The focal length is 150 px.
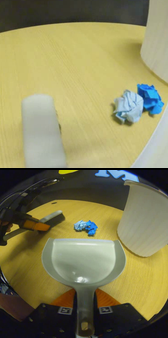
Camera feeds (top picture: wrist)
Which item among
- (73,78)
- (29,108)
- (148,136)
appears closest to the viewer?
(29,108)

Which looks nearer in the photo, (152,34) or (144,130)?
(144,130)

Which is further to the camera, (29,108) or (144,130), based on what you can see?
(144,130)

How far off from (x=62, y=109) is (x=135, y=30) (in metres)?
0.564

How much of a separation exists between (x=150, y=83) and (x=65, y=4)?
428 mm

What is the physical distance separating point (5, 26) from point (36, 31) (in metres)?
0.121

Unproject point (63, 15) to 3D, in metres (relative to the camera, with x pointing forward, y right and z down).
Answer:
(0.508, -0.061, -0.306)

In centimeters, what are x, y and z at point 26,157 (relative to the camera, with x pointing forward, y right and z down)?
(10.0, -4.7, 7.0)

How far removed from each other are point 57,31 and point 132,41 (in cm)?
25.0

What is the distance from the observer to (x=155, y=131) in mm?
204

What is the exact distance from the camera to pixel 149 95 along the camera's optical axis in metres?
0.205

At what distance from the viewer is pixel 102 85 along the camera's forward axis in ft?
0.867

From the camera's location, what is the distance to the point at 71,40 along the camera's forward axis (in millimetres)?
399

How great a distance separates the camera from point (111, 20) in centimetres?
61.1

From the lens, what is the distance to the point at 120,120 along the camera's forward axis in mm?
211

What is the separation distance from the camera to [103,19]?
593mm

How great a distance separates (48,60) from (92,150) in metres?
0.224

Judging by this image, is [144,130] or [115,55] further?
[115,55]

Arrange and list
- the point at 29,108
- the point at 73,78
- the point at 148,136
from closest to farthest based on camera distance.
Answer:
the point at 29,108 < the point at 148,136 < the point at 73,78

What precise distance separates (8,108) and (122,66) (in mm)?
258

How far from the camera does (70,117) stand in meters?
0.202

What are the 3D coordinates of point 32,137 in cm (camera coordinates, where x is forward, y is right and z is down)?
(11.1, -4.4, 5.2)

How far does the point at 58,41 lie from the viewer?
38.5cm
